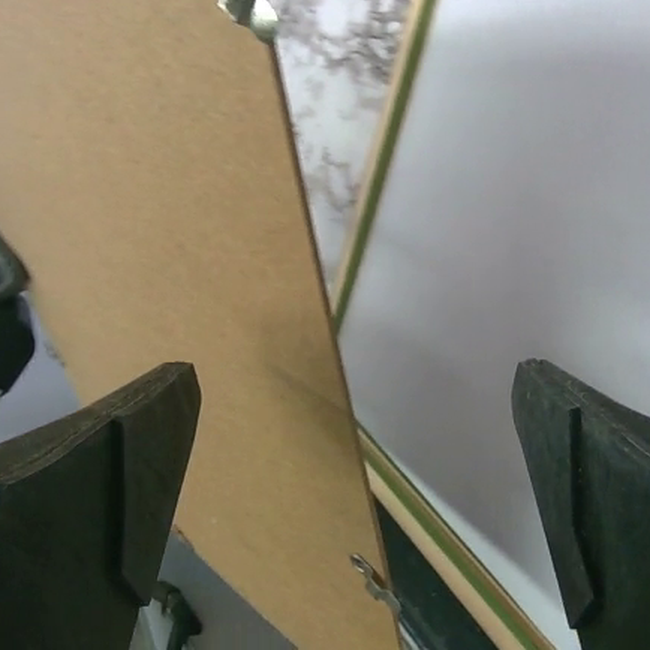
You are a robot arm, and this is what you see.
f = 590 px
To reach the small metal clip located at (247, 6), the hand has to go left.
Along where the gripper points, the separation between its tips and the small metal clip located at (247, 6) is 36 millimetres.
